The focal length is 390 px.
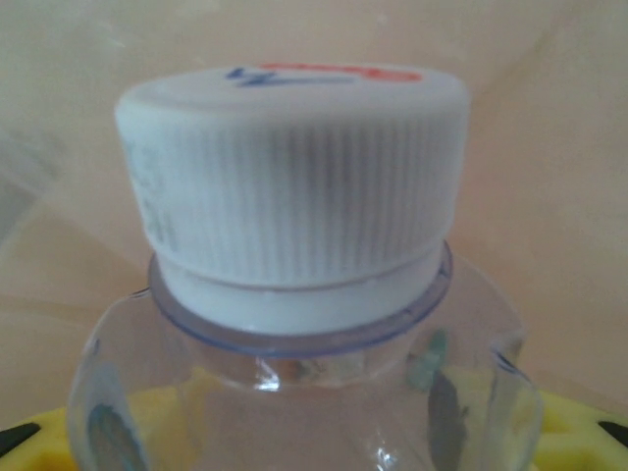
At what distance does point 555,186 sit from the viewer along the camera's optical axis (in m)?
0.201

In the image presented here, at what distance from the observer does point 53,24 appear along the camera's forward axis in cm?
21.4

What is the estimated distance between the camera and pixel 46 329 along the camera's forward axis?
236 mm

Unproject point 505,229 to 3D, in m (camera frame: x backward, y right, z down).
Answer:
(-0.204, 0.104, -0.004)

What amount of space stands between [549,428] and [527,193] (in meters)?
0.168

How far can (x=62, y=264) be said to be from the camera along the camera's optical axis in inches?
9.39

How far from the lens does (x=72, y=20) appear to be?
21.4cm

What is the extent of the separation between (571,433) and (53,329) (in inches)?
10.49

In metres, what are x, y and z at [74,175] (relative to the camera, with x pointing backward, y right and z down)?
(-0.228, -0.140, -0.036)

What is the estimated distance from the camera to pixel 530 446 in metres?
0.059

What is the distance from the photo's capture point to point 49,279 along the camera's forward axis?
0.239m

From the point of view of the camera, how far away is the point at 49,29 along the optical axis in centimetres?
21.4

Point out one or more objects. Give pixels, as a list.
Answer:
- white-capped bottle [295, 177]
